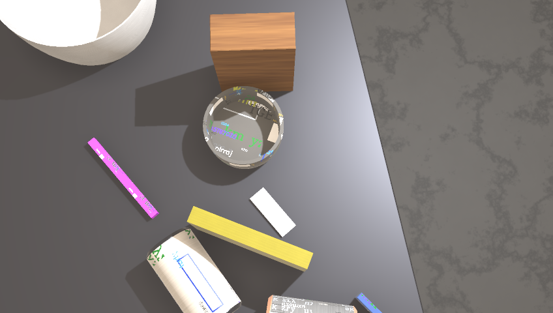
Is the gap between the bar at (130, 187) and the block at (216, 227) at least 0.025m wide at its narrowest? yes
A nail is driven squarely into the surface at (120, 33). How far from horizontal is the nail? approximately 3°
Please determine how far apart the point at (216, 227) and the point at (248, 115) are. approximately 0.186m
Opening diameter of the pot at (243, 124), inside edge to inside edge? approximately 0.096m
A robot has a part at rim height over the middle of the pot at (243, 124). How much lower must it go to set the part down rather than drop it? approximately 0.042m
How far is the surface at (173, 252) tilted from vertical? approximately 85°
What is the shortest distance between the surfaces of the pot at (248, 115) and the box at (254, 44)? approximately 0.007m
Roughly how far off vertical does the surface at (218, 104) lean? approximately 3°
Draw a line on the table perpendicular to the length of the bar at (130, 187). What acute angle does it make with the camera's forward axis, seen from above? approximately 49°
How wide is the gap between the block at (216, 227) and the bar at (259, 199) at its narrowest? approximately 0.011m
